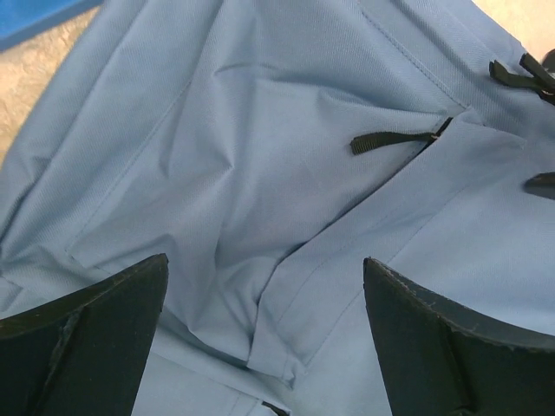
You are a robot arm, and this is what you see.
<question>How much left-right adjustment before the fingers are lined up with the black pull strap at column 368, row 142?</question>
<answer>Right: 6.0 cm.</answer>
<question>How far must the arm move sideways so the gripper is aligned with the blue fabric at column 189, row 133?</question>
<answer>Left: 4.4 cm.</answer>
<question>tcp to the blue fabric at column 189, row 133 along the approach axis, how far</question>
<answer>7.8 cm.</answer>
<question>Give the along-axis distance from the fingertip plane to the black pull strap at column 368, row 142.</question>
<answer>8.4 cm.</answer>
